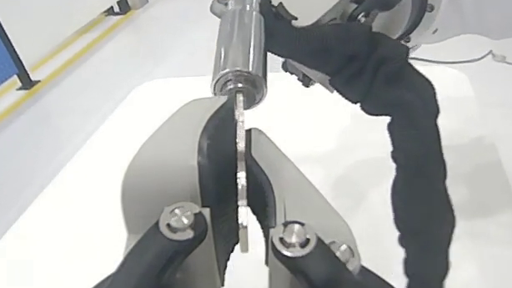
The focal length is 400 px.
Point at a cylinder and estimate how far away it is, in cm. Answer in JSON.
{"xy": [241, 34], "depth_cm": 14.1}
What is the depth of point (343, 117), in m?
0.573
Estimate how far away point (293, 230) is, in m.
0.085
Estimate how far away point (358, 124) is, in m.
0.552
